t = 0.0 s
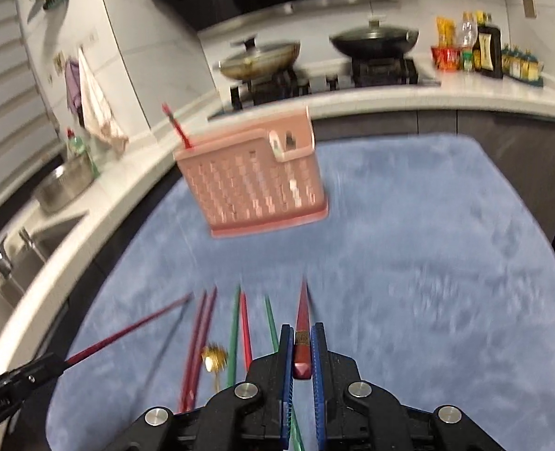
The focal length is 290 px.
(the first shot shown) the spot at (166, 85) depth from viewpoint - 38 inches.
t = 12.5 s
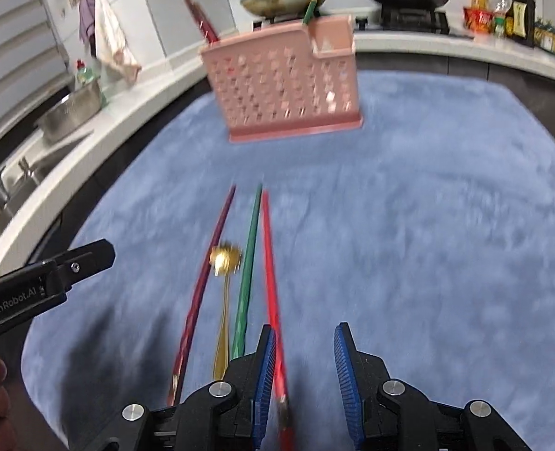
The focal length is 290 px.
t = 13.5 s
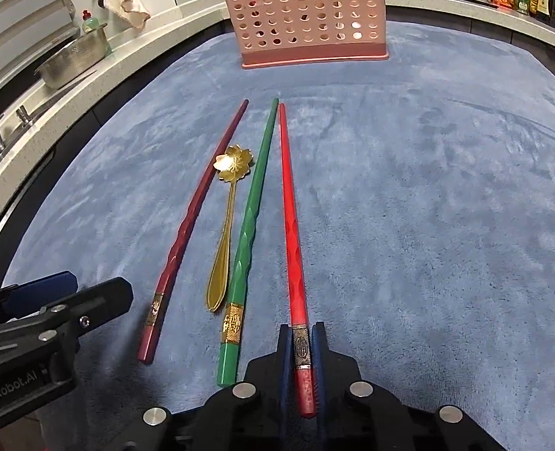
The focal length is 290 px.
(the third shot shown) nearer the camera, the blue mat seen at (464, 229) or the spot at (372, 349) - The spot at (372, 349).
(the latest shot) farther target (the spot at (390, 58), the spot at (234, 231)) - The spot at (390, 58).
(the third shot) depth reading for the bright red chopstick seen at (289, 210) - 6 inches.
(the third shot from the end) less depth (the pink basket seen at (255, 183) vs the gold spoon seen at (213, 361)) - The gold spoon.
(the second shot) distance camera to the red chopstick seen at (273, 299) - 8 inches.
